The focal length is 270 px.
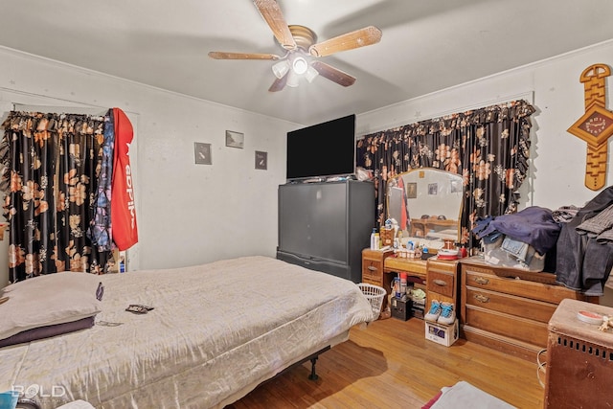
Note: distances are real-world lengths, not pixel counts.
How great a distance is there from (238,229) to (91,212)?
1639 millimetres

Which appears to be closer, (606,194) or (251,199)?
(606,194)

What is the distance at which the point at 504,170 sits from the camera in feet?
8.64

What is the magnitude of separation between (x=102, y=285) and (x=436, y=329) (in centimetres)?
276

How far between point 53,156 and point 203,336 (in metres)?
2.33

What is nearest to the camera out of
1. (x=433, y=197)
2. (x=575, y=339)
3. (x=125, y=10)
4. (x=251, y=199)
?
(x=575, y=339)

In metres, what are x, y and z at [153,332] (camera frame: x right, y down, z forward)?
(-0.73, 0.62, 1.31)

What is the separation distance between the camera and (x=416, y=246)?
128 inches

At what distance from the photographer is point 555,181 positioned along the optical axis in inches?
95.7

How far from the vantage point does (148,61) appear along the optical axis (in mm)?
2441

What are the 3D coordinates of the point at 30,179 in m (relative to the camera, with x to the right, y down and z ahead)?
(-2.36, -0.21, 2.32)

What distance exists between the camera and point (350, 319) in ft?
6.43

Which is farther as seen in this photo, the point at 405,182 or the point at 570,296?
the point at 405,182

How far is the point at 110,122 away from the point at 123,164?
0.42m

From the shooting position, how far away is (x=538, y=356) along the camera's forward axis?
6.84 ft

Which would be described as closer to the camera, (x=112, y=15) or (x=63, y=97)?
(x=112, y=15)

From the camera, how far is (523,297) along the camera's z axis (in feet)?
7.32

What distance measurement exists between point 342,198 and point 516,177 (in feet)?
5.62

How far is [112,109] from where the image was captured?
104 inches

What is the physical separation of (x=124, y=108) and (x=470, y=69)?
3.47 meters

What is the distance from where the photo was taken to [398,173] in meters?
3.47

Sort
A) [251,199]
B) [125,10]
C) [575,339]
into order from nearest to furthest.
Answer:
1. [575,339]
2. [125,10]
3. [251,199]

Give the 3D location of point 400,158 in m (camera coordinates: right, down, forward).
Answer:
(1.19, -0.58, 3.44)
